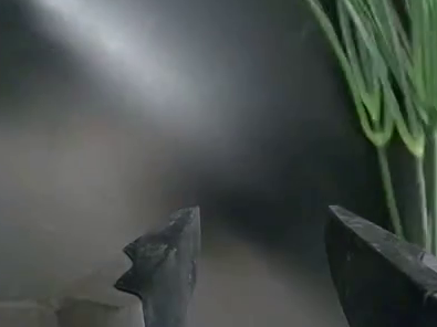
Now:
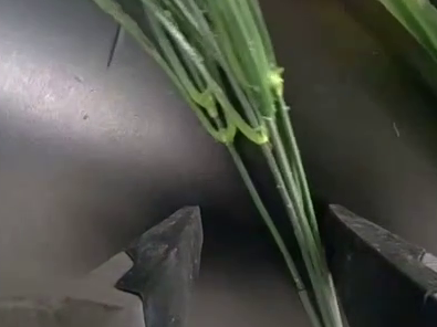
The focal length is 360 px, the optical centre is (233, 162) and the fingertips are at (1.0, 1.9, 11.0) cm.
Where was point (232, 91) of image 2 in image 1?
[403, 100]
